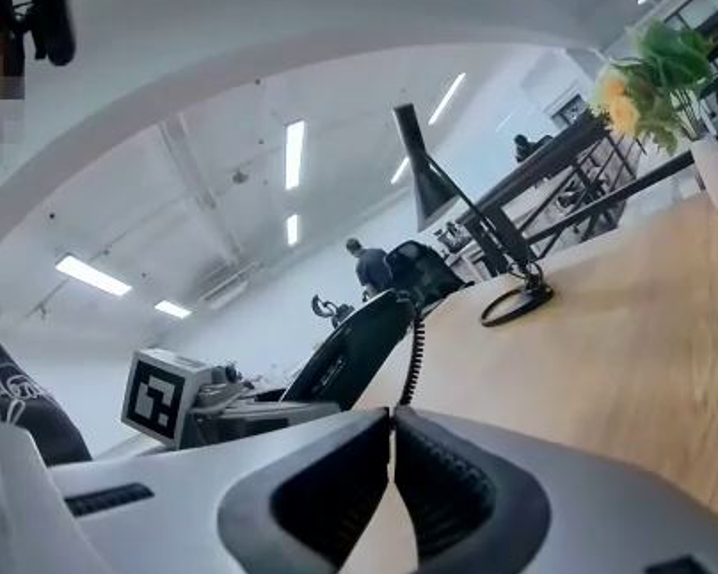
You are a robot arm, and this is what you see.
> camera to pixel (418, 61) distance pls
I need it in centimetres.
Somewhere near 309.2 cm.
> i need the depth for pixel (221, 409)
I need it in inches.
It's 8.0 in away.
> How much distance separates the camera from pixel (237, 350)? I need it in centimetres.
500.8 cm from the camera.
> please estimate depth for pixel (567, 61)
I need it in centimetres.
Depth: 271.0 cm.
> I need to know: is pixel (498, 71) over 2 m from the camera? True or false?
true
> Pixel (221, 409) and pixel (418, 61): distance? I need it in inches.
The distance is about 178.4 in.
